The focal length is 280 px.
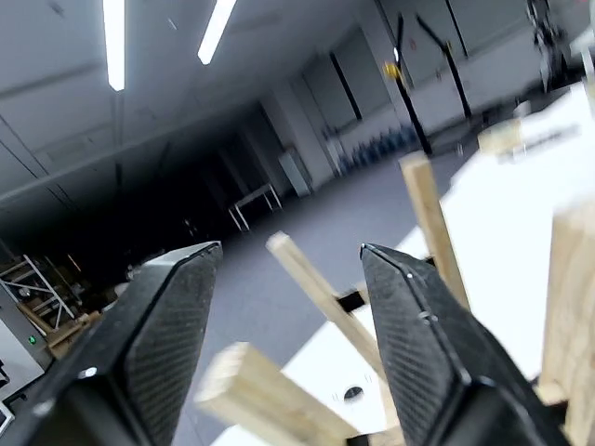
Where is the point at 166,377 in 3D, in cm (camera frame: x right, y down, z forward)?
(-3.0, 3.2, 6.4)

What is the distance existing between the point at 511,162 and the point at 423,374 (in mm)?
906

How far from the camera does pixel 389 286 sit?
7.7 centimetres

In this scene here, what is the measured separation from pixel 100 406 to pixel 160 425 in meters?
0.02

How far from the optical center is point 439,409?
0.176 ft

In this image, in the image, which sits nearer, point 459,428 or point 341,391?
point 459,428

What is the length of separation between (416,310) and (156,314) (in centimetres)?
5.6

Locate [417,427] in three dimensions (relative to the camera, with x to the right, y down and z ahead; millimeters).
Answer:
(26, 42, 62)

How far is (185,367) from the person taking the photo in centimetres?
7.3

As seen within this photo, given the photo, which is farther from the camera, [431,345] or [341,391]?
[341,391]

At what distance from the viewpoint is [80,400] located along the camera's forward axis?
4.7cm

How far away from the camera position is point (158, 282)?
0.07m

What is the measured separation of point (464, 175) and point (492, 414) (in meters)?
0.93

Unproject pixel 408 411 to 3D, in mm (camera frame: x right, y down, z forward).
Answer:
(26, 41, 66)

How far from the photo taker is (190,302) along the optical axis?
7.5 cm

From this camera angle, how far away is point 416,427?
6.2 centimetres

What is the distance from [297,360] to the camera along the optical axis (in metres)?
0.49

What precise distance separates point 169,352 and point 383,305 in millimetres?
58

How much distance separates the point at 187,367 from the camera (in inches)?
2.92

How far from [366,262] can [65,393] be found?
0.08 m
